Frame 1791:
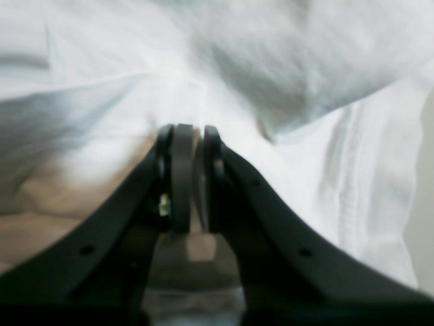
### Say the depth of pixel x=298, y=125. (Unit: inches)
5.1 inches

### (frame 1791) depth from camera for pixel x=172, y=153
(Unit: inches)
3.7 inches

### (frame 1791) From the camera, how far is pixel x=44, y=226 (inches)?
4.0 inches

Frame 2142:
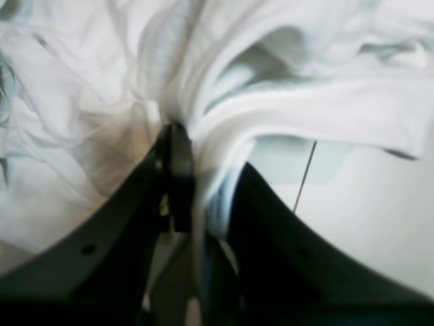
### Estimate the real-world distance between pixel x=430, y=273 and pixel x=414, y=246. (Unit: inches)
0.9 inches

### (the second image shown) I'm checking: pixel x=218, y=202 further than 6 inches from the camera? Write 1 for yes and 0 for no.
0

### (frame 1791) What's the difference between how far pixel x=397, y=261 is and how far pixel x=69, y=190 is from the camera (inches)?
1.5 inches

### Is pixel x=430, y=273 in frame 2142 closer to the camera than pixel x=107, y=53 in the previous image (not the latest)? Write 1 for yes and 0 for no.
0

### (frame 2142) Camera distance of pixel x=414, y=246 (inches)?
7.4 inches

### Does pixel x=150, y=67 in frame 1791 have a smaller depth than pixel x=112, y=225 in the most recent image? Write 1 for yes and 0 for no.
0

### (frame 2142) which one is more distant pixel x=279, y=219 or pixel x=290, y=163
Pixel x=290, y=163

